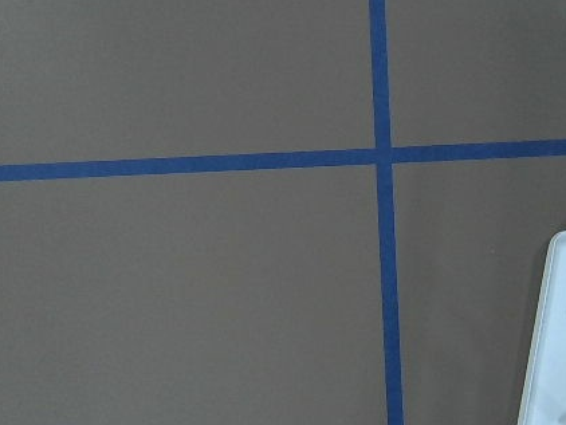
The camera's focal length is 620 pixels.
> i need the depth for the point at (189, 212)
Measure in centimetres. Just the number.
39.4
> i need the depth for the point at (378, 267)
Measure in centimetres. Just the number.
39.0
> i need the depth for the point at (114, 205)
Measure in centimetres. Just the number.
39.6
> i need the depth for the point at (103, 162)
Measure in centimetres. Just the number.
39.6
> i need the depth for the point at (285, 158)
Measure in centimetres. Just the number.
39.3
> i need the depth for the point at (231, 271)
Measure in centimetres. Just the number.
39.3
